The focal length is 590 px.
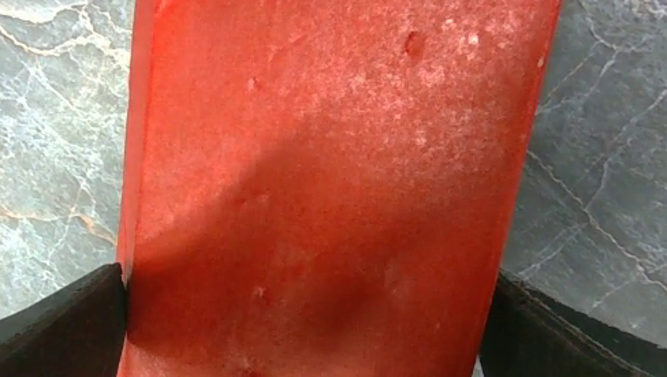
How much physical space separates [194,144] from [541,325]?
7.8cm

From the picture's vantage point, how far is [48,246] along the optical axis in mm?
164

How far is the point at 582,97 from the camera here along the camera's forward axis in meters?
0.147

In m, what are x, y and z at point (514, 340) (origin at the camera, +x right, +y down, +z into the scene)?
(0.036, 0.031, 0.120)

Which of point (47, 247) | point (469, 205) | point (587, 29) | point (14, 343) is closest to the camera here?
point (14, 343)

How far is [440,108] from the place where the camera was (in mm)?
112

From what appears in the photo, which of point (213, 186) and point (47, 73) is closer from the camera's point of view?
point (213, 186)

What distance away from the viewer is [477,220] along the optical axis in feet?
0.375

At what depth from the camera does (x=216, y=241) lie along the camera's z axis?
0.426ft

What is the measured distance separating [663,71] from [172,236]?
0.122 m

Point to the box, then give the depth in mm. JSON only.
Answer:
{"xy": [330, 153], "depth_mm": 120}

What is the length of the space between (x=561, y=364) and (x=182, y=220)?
0.269 ft

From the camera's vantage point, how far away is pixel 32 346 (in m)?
0.093

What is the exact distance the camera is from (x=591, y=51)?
0.145m

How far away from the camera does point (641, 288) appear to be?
156 millimetres

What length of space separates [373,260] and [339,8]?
50 millimetres

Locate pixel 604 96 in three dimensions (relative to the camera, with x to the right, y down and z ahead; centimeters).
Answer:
(6.6, -2.2, 14.7)

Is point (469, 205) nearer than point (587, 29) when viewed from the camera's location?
Yes
